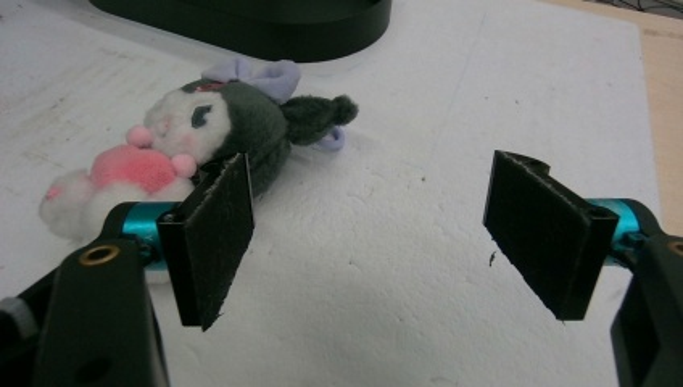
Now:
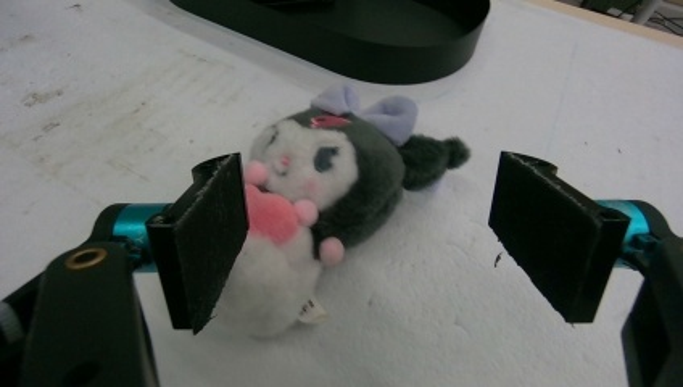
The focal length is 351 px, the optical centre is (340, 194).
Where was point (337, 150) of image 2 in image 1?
[211, 107]
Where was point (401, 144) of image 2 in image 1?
[284, 102]
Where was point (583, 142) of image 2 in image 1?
[484, 97]
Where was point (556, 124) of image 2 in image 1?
[460, 84]
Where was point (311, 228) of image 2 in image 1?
[191, 179]
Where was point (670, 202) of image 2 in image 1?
[559, 141]
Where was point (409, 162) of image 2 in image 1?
[291, 117]
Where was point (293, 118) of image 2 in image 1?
[182, 88]
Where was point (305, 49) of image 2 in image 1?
[221, 37]
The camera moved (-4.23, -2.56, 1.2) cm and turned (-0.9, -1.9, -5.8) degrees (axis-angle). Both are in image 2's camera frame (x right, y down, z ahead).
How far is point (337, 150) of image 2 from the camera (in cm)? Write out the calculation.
Match in image 1: (211, 107)
Lens distortion: small
Without the rotation = (211, 107) rotated by (0.9, 1.9, 5.8) degrees = (233, 90)
Disparity in x = 233 - 337 = -104 px
Pixels from centre = 233 - 340 = -107 px
Depth = (focal length * move right - pixels from centre * move ahead) / disparity = (351 * (-4.23) - (-107) * 1.2) / (-104) = (-1484.73 - (-128.4)) / (-104) = -1356.33 / (-104) = 13.0 cm
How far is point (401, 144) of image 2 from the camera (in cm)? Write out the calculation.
Match in image 1: (284, 102)
Lens distortion: small
Without the rotation = (284, 102) rotated by (0.9, 1.9, 5.8) degrees = (305, 92)
Disparity in x = 305 - 401 = -96 px
Pixels from centre = 305 - 340 = -35 px
Depth = (focal length * move right - pixels from centre * move ahead) / disparity = (351 * (-4.23) - (-35) * 1.2) / (-96) = (-1484.73 - (-42)) / (-96) = -1442.73 / (-96) = 15.0 cm
